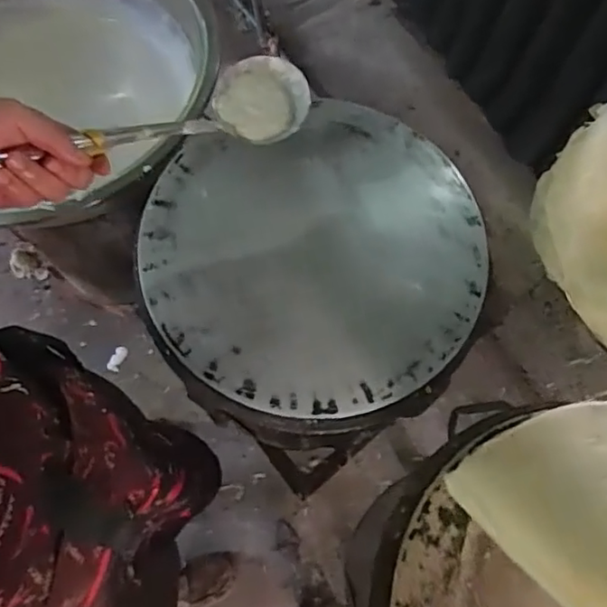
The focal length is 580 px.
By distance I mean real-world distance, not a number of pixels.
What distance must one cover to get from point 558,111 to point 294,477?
1.015 meters

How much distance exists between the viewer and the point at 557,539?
0.539 m

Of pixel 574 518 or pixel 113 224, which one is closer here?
pixel 574 518

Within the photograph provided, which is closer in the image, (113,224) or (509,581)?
(509,581)

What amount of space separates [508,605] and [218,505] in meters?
0.915

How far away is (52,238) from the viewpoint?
1.038 meters

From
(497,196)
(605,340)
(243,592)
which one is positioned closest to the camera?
(605,340)

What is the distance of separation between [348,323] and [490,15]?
41.62 inches

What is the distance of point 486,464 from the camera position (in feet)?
1.837

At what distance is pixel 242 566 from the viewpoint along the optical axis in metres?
1.293

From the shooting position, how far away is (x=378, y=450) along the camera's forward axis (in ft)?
4.542

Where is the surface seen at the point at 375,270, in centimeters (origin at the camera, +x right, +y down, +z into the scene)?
(8.2, -4.2, 66.0)

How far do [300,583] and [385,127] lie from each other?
1.012 m

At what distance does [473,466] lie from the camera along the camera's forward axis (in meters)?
0.559

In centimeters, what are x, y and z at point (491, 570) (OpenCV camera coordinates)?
(16.8, 23.5, 53.7)

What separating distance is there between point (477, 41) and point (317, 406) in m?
1.188

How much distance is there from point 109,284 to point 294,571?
2.393 feet

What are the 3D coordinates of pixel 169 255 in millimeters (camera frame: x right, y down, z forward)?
(-153, -59, 652)

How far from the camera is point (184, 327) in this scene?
62.6 centimetres

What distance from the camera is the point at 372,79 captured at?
68.71 inches

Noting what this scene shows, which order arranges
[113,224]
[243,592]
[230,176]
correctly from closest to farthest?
[230,176] → [113,224] → [243,592]

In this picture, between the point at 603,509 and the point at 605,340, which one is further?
the point at 605,340

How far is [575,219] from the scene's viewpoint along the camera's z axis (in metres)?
0.655
